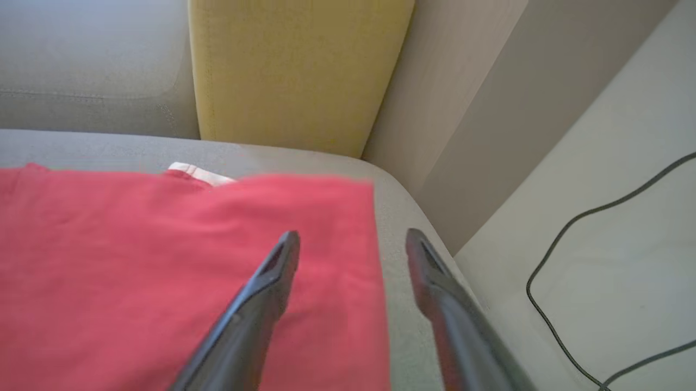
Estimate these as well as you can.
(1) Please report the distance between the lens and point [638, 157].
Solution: Roughly 13.8 inches from the viewpoint.
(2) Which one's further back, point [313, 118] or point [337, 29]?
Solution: Point [313, 118] sits farther back.
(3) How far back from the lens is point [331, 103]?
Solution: The depth is 17.2 inches.
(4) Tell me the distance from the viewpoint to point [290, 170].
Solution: Its depth is about 13.4 inches.
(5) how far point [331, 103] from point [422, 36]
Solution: I get 6.6 inches.
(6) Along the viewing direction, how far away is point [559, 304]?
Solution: About 17.1 inches from the camera.
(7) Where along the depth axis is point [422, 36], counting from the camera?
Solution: I'd say 15.5 inches.
